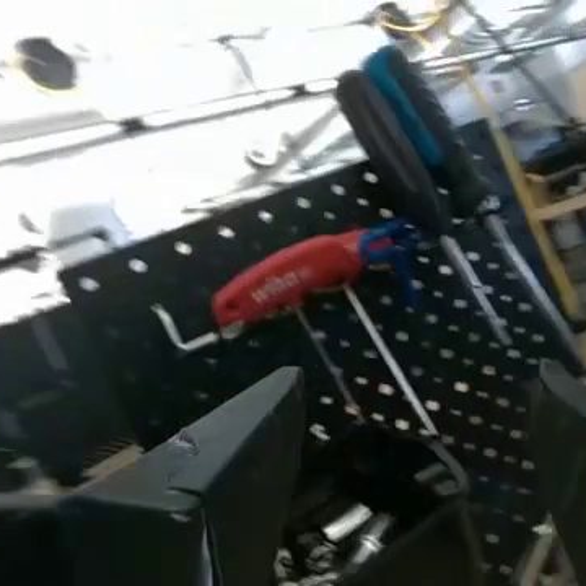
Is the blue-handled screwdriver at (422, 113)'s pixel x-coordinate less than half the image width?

No.

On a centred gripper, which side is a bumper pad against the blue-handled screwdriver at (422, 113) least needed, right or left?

Left.

